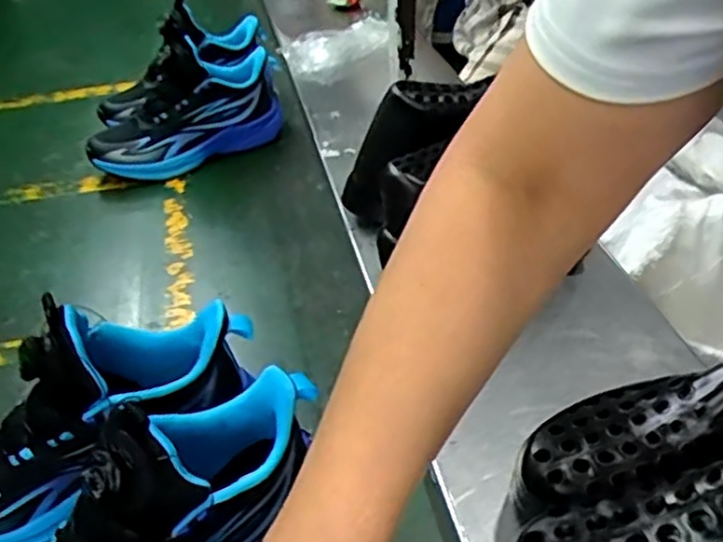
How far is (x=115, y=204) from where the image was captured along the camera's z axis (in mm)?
896

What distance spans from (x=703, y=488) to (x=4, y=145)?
1.060 meters

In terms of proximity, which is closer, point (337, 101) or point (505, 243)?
point (505, 243)

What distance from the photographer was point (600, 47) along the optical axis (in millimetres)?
238

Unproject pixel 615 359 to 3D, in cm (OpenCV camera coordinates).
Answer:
(21.9, 7.7, 61.1)

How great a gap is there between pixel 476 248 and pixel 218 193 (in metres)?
0.652

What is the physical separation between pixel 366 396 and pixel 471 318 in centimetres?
5.2

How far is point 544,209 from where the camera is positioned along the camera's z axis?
284 millimetres

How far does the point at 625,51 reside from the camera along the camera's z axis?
235 mm

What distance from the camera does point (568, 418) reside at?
1.467 feet

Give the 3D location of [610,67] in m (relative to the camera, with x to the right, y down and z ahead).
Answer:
(0.084, -0.069, 0.240)

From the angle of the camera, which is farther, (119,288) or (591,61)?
(119,288)

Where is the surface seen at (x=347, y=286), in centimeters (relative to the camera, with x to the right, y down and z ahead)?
(-1.4, 1.5, 70.9)

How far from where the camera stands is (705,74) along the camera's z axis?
0.786ft

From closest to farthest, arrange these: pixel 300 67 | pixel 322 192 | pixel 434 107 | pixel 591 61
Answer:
pixel 591 61 → pixel 434 107 → pixel 322 192 → pixel 300 67

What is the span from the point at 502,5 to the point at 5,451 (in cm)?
108.6

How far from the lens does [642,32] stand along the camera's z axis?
0.751 feet

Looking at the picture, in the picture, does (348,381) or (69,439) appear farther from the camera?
(69,439)

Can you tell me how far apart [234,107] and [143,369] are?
494 millimetres

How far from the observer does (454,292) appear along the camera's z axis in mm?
281

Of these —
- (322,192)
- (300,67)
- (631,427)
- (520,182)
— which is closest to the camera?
(520,182)

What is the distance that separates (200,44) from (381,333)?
2.773 ft

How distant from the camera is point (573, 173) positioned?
275 millimetres
